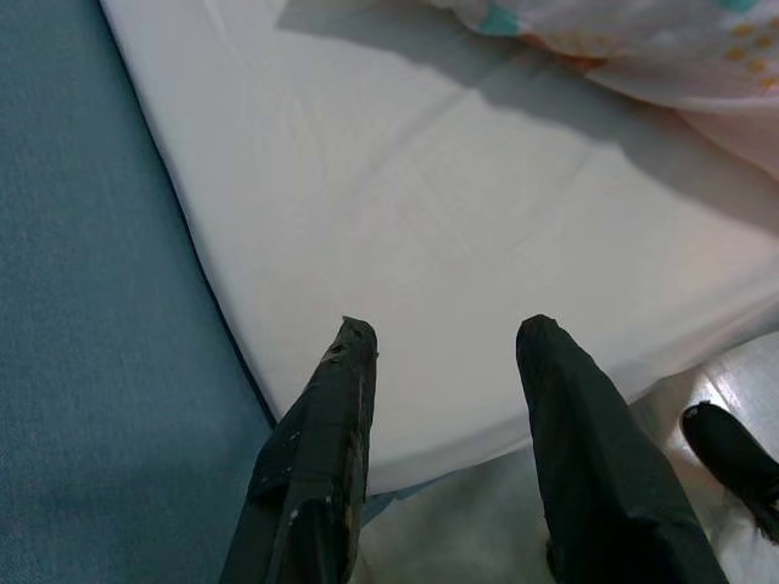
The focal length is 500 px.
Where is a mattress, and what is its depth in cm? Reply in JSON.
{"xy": [393, 169], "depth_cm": 36.0}
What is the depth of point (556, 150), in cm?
34.1
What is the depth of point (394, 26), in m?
0.392
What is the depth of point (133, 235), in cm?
32.2
